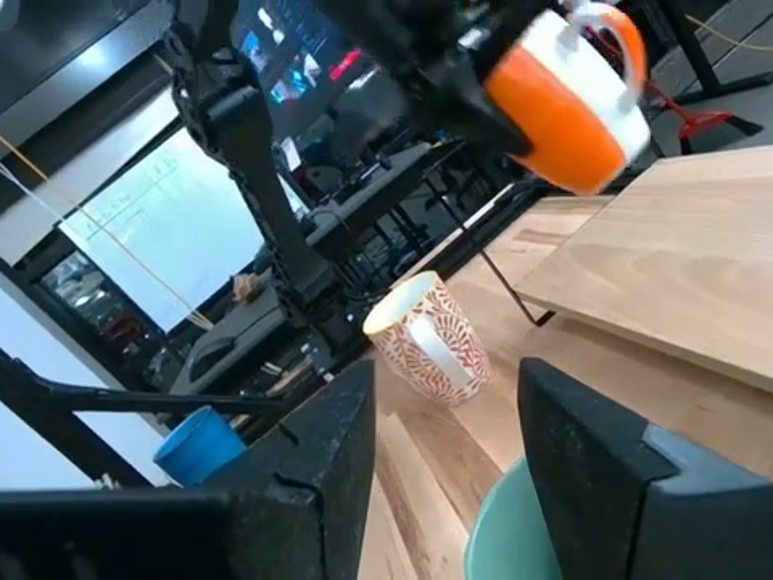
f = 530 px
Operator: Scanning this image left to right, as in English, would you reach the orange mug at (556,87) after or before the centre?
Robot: After.
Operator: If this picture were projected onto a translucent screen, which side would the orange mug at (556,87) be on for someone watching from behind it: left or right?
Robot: Left.
